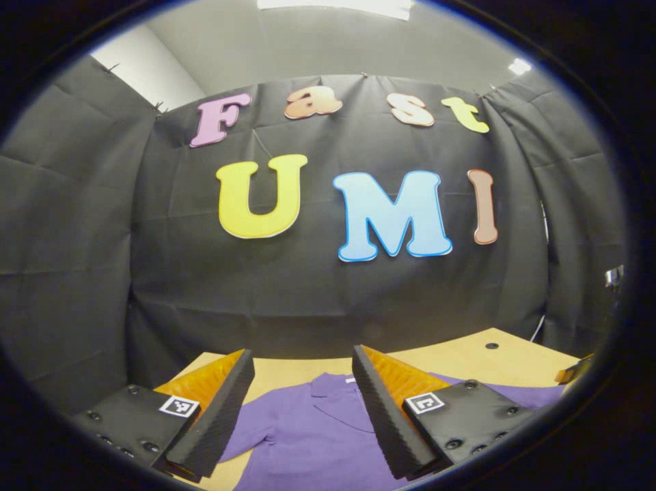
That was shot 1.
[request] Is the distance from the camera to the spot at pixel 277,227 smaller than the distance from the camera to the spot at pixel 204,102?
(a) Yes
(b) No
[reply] (a) Yes
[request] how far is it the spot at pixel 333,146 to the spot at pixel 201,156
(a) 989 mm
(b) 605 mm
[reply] (b) 605 mm
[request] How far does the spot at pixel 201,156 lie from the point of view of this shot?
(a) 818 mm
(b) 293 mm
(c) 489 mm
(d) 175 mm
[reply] (a) 818 mm
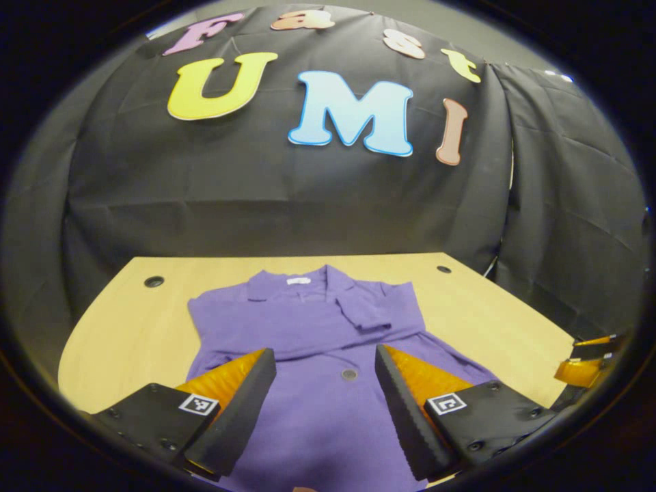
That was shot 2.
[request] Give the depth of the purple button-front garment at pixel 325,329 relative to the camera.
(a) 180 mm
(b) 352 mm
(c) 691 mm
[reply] (b) 352 mm
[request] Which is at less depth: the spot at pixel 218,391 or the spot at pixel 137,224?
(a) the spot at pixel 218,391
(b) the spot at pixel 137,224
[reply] (a) the spot at pixel 218,391
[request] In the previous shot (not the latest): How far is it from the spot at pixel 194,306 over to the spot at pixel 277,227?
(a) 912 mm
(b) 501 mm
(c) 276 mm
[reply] (b) 501 mm
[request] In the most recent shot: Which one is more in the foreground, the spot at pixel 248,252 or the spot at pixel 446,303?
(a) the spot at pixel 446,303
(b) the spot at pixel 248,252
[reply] (a) the spot at pixel 446,303
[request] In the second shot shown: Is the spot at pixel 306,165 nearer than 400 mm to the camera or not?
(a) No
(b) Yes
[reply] (a) No
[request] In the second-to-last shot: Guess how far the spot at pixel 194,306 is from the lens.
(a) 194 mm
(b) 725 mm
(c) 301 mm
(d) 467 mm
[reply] (b) 725 mm
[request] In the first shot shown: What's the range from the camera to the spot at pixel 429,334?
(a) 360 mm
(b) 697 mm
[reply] (b) 697 mm
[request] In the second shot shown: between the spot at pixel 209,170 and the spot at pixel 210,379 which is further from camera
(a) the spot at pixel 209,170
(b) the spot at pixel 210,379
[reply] (a) the spot at pixel 209,170
